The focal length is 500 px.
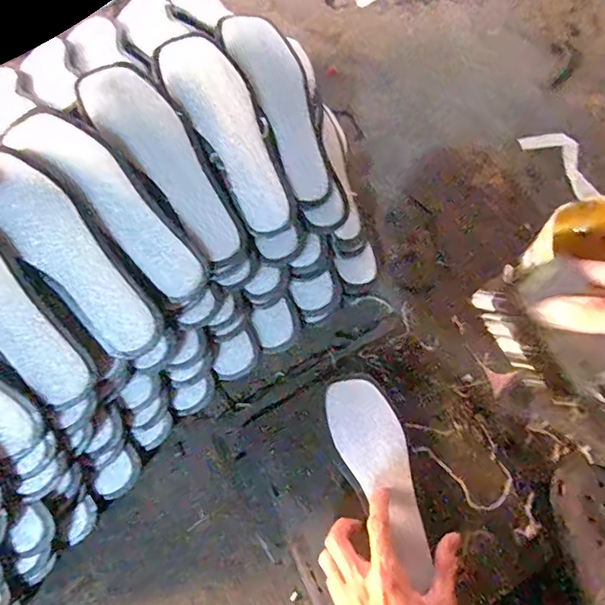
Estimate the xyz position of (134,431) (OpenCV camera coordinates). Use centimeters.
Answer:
(-18.5, 14.2, 55.3)

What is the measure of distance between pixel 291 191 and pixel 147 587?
0.460 m

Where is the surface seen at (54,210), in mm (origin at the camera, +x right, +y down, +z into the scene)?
(-229, -85, 463)

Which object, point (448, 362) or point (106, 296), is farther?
point (448, 362)

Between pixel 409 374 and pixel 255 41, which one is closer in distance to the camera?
pixel 255 41

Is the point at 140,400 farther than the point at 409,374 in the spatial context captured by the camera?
No

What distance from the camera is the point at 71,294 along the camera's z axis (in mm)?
471

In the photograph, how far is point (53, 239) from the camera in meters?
0.463

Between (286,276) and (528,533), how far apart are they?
0.381 meters

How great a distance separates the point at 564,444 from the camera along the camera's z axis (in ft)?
1.916

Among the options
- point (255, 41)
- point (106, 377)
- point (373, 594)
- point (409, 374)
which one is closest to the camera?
point (373, 594)

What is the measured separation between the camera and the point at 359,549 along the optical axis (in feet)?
1.552

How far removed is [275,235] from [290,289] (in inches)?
3.15

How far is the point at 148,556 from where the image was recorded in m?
0.554

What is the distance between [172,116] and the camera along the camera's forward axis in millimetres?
513

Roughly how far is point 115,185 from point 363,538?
16.32 inches

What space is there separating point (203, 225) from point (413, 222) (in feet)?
1.062

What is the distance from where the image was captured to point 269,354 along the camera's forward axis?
62.7cm

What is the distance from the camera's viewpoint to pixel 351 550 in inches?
18.45

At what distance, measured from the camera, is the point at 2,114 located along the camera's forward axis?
1.767 ft

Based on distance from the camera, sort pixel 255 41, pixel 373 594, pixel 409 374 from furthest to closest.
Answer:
pixel 409 374
pixel 255 41
pixel 373 594

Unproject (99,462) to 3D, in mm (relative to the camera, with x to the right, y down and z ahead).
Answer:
(-215, 169, 531)

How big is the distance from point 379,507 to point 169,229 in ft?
1.122
